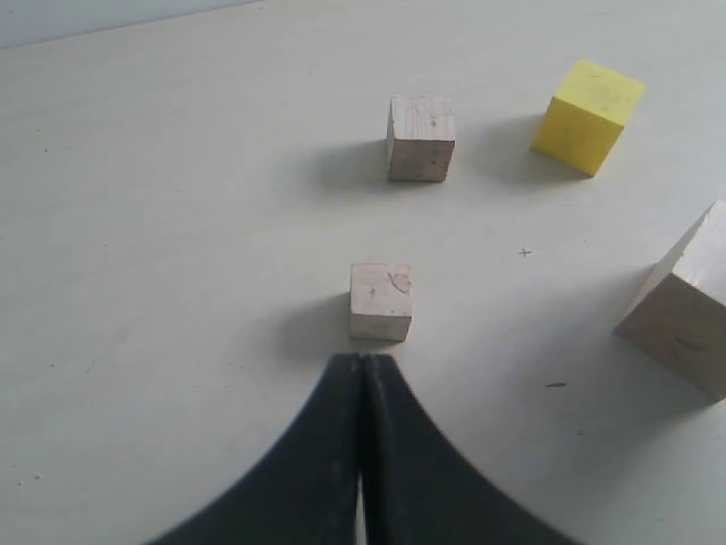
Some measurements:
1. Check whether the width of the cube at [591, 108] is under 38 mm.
no
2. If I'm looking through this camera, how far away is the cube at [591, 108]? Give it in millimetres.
444 mm
